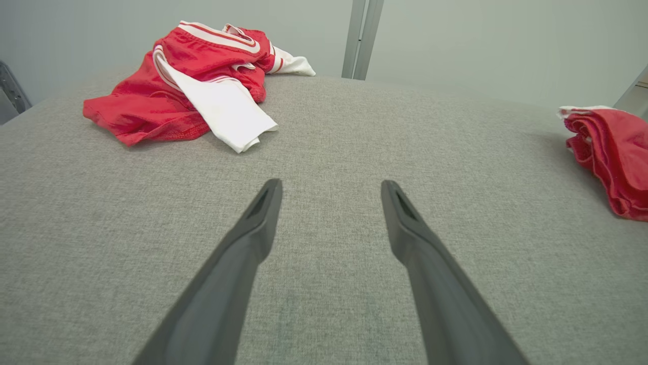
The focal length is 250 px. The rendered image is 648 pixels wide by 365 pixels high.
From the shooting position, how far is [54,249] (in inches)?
5.99

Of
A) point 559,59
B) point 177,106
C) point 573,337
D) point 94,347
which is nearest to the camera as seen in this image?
point 94,347

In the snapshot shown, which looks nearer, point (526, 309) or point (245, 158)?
point (526, 309)

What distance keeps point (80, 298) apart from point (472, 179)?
314 mm

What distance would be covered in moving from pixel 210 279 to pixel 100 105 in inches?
10.58

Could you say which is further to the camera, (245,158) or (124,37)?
(124,37)

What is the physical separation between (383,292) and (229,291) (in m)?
0.12

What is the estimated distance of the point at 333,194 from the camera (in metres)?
0.21

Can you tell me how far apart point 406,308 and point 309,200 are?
101 millimetres

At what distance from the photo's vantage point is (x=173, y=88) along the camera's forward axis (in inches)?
10.11

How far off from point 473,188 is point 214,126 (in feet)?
0.81

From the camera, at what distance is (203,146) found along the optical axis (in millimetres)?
232

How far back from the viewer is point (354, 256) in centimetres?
17.3

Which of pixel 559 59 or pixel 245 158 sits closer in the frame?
pixel 245 158

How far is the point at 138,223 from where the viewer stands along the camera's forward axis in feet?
0.56

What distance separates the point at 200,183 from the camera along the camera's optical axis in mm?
201

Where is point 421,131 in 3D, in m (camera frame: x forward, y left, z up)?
(0.295, -0.117, 0.051)

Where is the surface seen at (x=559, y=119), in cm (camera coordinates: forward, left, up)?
(40.7, -40.5, 9.3)

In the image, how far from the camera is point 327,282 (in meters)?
0.16

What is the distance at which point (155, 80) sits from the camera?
0.865 feet

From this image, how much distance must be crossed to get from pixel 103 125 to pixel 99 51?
688mm

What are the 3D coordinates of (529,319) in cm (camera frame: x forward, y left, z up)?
(15.7, -13.7, -9.7)

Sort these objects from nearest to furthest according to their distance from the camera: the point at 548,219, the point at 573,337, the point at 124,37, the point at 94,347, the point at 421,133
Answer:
the point at 94,347, the point at 573,337, the point at 548,219, the point at 421,133, the point at 124,37
